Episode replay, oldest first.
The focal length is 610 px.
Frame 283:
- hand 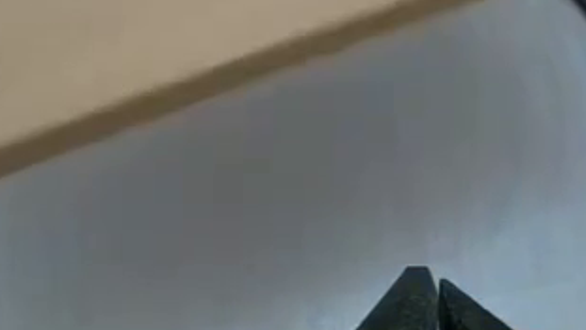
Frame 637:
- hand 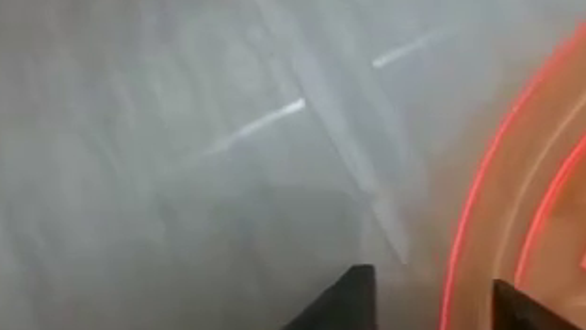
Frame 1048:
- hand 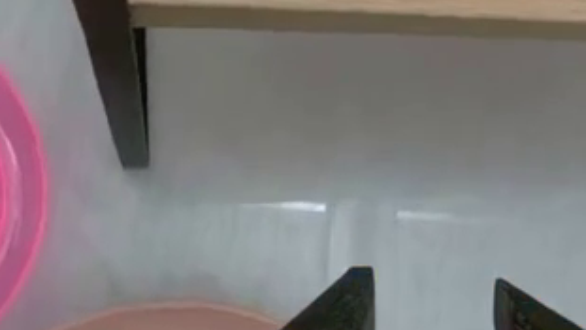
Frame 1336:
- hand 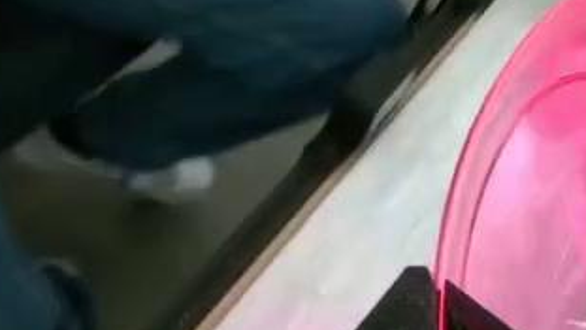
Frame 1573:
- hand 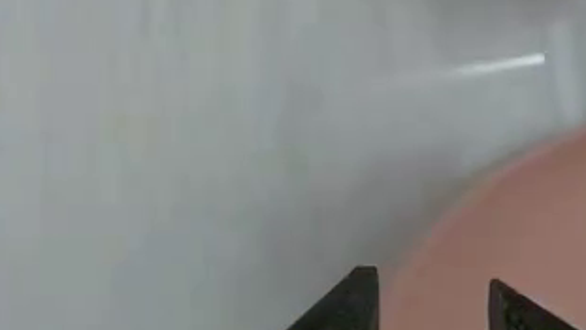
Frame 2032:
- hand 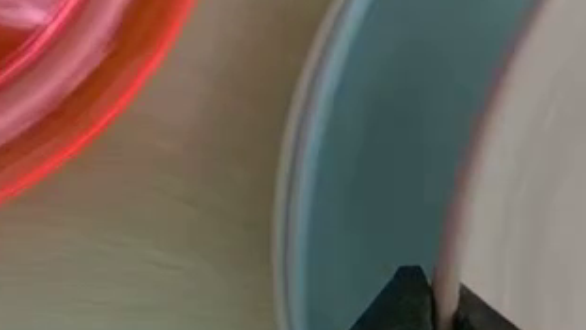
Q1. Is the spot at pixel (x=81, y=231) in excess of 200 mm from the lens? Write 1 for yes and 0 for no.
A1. 0

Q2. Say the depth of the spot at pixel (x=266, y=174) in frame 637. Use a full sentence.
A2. As far as I can tell, the spot at pixel (x=266, y=174) in frame 637 is 106 mm from the camera.

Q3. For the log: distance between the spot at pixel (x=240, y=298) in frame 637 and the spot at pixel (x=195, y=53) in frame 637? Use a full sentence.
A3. A string stretched from the spot at pixel (x=240, y=298) in frame 637 to the spot at pixel (x=195, y=53) in frame 637 would measure 42 mm.

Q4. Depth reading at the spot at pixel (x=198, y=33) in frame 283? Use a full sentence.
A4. Relative to the camera, the spot at pixel (x=198, y=33) in frame 283 sits at a depth of 171 mm.

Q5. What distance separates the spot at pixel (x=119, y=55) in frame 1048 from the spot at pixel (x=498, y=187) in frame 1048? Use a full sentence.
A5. The spot at pixel (x=119, y=55) in frame 1048 and the spot at pixel (x=498, y=187) in frame 1048 are 205 mm apart.

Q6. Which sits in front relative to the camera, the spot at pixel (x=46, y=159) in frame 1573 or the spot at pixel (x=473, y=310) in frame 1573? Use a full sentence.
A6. Between the spot at pixel (x=473, y=310) in frame 1573 and the spot at pixel (x=46, y=159) in frame 1573, the nearer to the camera turns out to be the spot at pixel (x=473, y=310) in frame 1573.

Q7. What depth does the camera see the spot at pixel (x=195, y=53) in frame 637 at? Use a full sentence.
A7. The distance between the lens and the spot at pixel (x=195, y=53) in frame 637 is 107 mm.

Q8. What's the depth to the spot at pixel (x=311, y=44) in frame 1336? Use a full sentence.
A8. In camera coordinates, the spot at pixel (x=311, y=44) in frame 1336 has a depth of 558 mm.

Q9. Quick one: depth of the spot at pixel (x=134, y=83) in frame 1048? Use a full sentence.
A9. Along the camera's viewing axis, the spot at pixel (x=134, y=83) in frame 1048 is 175 mm out.

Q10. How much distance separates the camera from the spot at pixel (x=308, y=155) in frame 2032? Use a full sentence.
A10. The estimated depth of the spot at pixel (x=308, y=155) in frame 2032 from the camera is 157 mm.

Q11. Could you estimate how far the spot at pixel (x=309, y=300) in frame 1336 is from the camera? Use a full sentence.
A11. Looking through the camera, the spot at pixel (x=309, y=300) in frame 1336 is about 335 mm away.

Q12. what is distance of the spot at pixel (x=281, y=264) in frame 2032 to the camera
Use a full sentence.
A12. Measured from the camera, the spot at pixel (x=281, y=264) in frame 2032 is 154 mm away.

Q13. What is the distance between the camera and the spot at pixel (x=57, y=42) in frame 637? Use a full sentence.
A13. The camera sees the spot at pixel (x=57, y=42) in frame 637 at a depth of 105 mm.

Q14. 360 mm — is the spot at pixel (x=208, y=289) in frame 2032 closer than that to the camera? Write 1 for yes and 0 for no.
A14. 1

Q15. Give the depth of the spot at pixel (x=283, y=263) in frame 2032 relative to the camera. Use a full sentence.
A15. The camera's distance to the spot at pixel (x=283, y=263) in frame 2032 comes out to 154 mm.

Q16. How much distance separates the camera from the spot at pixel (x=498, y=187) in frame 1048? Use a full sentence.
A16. The range from the camera to the spot at pixel (x=498, y=187) in frame 1048 is 295 mm.

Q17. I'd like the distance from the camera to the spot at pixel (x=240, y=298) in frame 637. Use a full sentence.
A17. Measured from the camera, the spot at pixel (x=240, y=298) in frame 637 is 103 mm away.

